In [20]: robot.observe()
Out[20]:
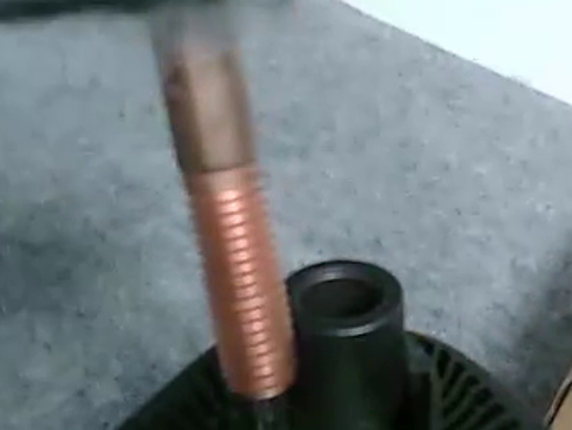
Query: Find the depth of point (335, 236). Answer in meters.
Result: Its depth is about 0.332m.
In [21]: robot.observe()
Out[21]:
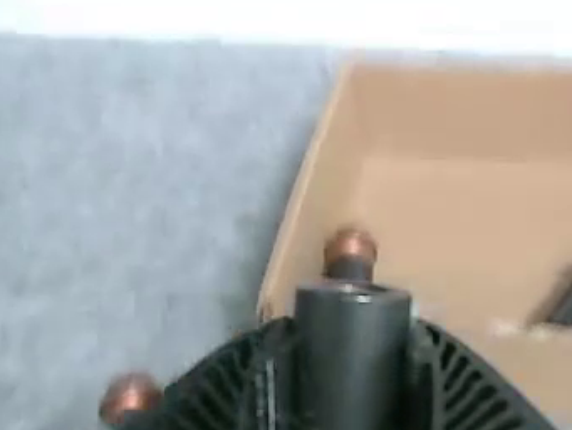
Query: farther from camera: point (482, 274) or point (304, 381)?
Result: Farther: point (482, 274)
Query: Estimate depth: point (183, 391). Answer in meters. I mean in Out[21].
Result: Approximately 0.106m.
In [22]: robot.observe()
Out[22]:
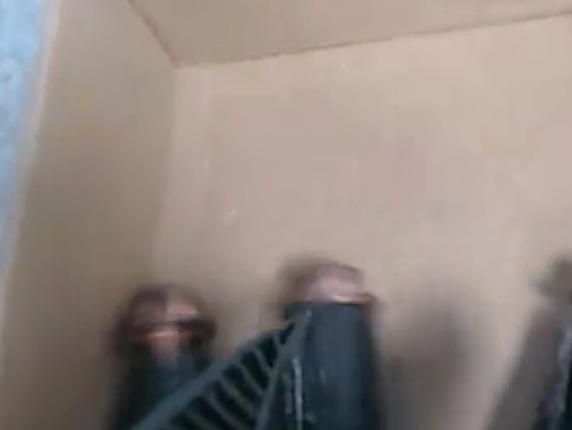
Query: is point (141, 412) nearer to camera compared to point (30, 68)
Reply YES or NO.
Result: YES
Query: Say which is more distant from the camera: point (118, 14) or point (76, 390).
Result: Point (118, 14) is further.
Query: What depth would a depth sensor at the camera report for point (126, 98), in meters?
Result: Estimated at 0.189m.
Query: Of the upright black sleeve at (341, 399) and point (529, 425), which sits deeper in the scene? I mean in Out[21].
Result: Farther: the upright black sleeve at (341, 399)
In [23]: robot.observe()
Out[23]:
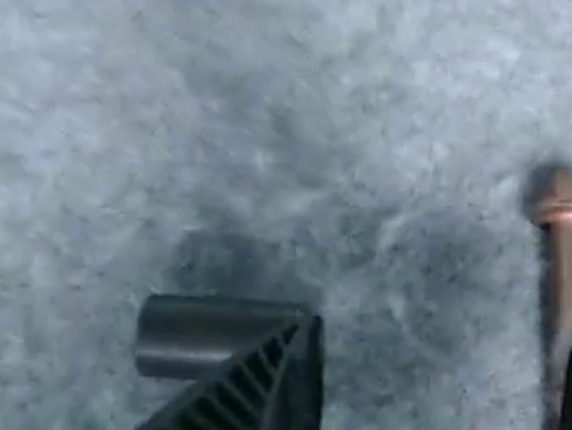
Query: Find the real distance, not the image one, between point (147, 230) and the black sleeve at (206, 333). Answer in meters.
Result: That's roughly 0.041m.
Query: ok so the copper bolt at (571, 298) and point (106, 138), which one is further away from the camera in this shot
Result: Looks like point (106, 138).
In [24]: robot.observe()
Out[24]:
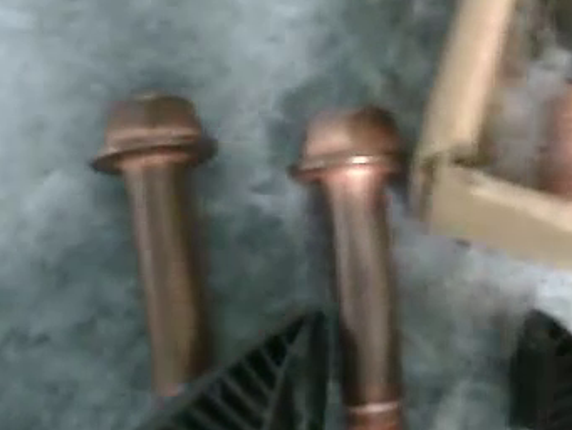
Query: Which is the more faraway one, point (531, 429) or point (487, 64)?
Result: My answer is point (531, 429).
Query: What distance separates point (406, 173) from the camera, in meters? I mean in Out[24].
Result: Roughly 0.129m.
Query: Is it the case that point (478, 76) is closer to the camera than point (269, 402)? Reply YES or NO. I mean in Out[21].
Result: NO
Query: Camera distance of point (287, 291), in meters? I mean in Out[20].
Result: It's roughly 0.114m from the lens.
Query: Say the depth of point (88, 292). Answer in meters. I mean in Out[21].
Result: About 0.319m.
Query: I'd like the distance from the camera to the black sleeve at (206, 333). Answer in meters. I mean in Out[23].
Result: It's roughly 0.161m from the lens.
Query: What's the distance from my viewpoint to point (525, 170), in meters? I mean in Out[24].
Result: 0.115m.
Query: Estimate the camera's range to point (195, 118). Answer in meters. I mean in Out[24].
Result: Depth: 0.129m.
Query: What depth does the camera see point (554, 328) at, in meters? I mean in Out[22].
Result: Somewhere near 0.166m.
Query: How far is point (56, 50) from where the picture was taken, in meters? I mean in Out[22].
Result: I'd say 0.165m.
